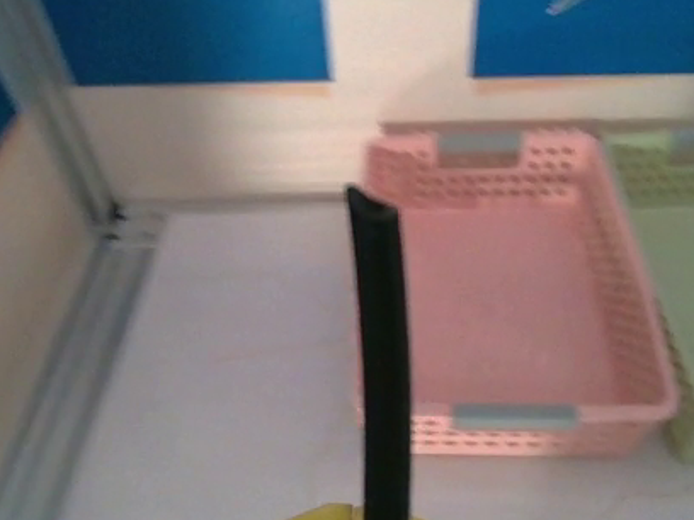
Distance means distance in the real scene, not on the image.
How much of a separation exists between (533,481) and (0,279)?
471 millimetres

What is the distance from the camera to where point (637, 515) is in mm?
451

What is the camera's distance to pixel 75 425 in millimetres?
540

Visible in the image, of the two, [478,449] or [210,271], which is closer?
[478,449]

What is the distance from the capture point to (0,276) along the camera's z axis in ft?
1.90

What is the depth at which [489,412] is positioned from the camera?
421 millimetres

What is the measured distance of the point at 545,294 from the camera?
58.3cm

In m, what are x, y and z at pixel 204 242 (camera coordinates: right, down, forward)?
(-0.141, -0.017, 0.667)

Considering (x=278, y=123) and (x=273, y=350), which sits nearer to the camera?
(x=273, y=350)

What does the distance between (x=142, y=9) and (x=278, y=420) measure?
367mm

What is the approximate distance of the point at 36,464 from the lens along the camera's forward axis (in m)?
0.52

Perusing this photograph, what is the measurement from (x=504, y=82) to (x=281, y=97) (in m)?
0.20

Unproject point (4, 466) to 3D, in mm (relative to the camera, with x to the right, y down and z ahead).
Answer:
(-278, 168, 531)

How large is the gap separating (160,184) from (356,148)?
0.715 ft

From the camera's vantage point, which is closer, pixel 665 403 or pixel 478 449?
pixel 665 403

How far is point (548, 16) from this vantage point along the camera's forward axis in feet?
1.83

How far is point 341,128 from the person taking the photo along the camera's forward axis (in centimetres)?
65.4

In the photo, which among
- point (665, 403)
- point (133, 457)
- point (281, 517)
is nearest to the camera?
point (665, 403)

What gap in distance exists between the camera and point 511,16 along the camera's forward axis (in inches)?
22.06

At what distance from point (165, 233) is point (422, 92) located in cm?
28.9

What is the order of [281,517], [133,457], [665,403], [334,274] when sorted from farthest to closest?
[334,274]
[133,457]
[281,517]
[665,403]

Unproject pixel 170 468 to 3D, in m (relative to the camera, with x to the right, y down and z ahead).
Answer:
(-0.134, 0.158, 0.500)
